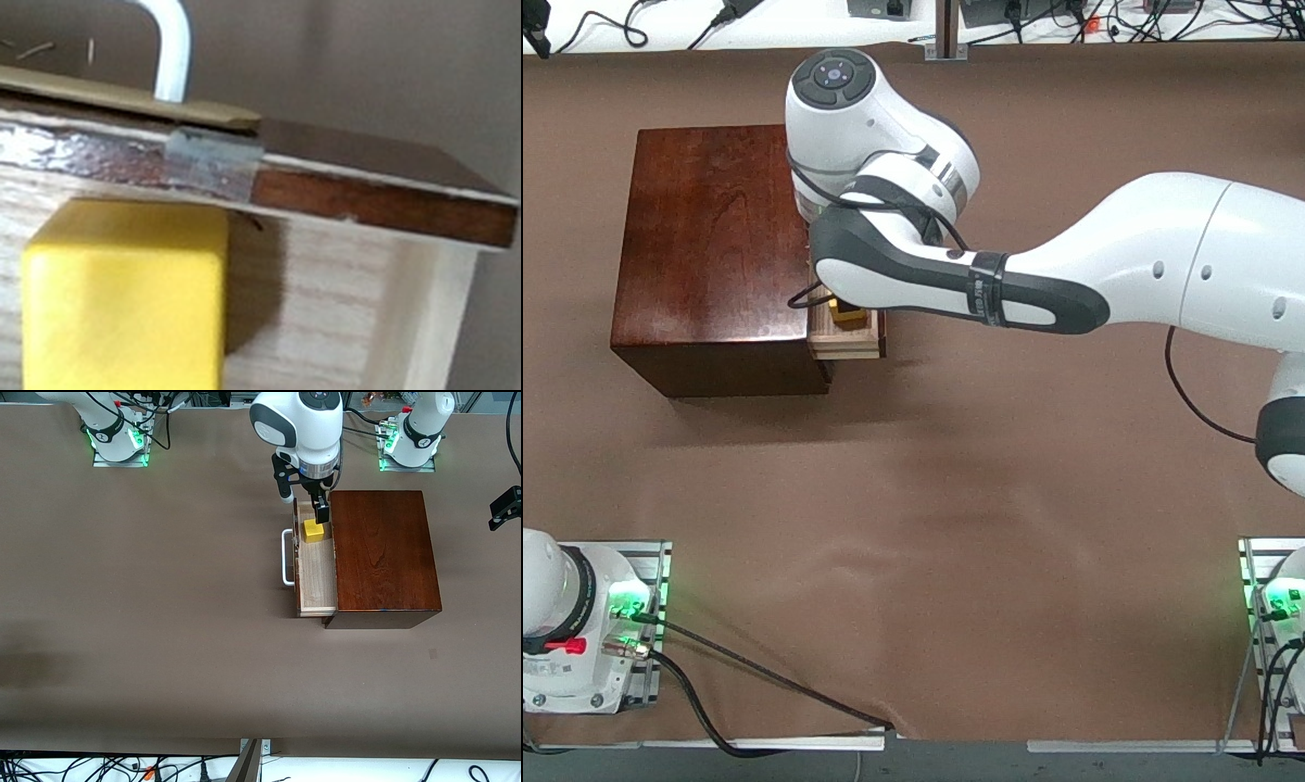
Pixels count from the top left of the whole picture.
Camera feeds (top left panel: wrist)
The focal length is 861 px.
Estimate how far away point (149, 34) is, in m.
0.362
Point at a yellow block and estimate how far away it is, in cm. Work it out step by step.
Pixel: (125, 315)
Opposite edges: (21, 313), (225, 323)
Size in pixels = √((225 − 21)² + (323 − 313)²) = 204 px
True size ≈ 5.1 cm
Depth = focal length × true size ÷ size in pixels = 861 × 5.1 ÷ 204 = 21.5 cm
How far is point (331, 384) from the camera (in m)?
0.262
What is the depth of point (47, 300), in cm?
21.1
